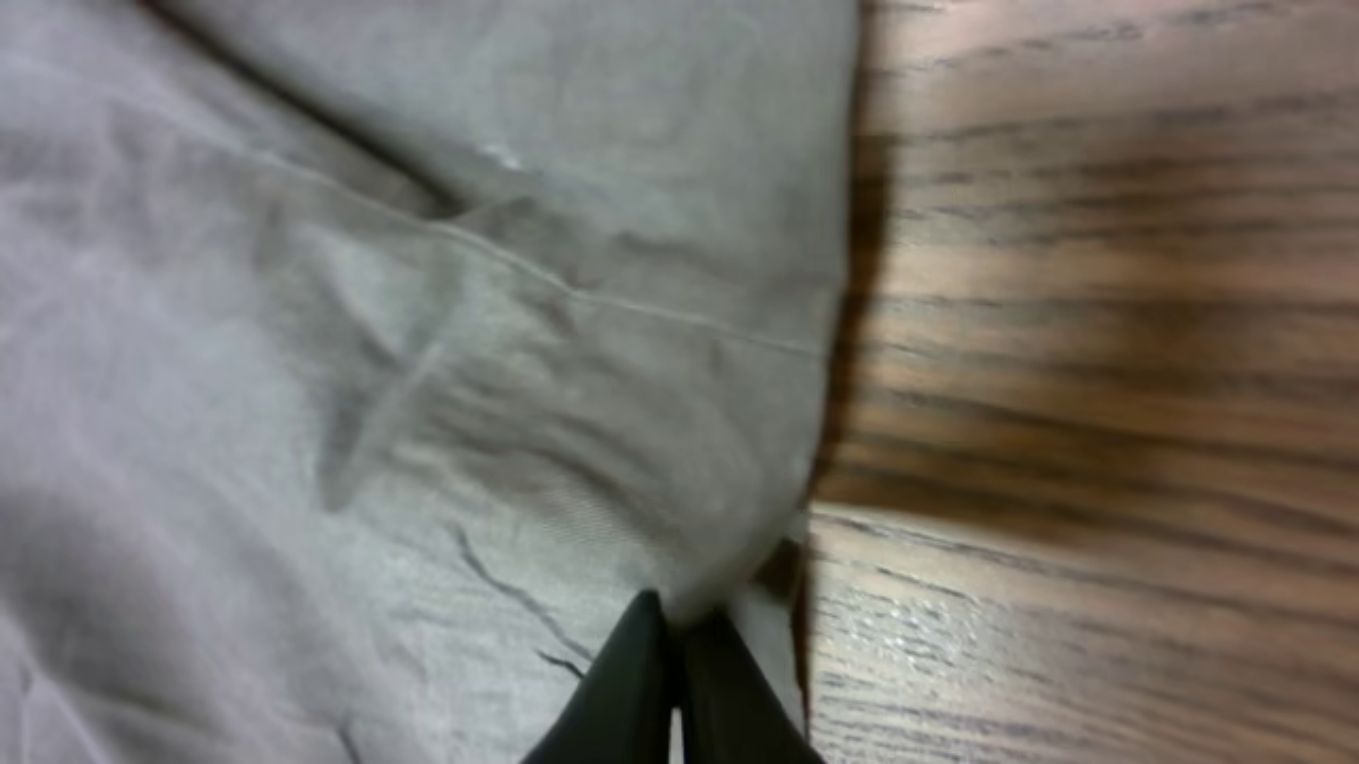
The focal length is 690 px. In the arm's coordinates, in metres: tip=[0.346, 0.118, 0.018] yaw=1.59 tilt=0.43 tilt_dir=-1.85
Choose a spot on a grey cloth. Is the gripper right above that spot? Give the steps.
Grey cloth: at (421, 236)
Going straight down, the gripper lands at: (739, 536)
Gap right in the picture: about -0.065 m
Gap up in the picture: about 0.047 m
Picture right, in the arm's axes = (cos(yaw), sin(yaw)) = (cos(1.59), sin(1.59)) = (-0.019, 1.000)
Picture up, in the arm's axes = (-sin(yaw), cos(yaw)) = (-1.000, -0.019)
Move = gap right * picture right + gap up * picture up = -0.065 * (-0.019, 1.000) + 0.047 * (-1.000, -0.019) = (-0.046, -0.066) m
New position = tip + move = (0.346, 0.118) + (-0.046, -0.066) = (0.300, 0.052) m
Length of the move = sqrt((-0.046)^2 + (-0.066)^2) = 0.080 m
Lined up (within 0.02 m)? 0.080 >= 0.02, so no
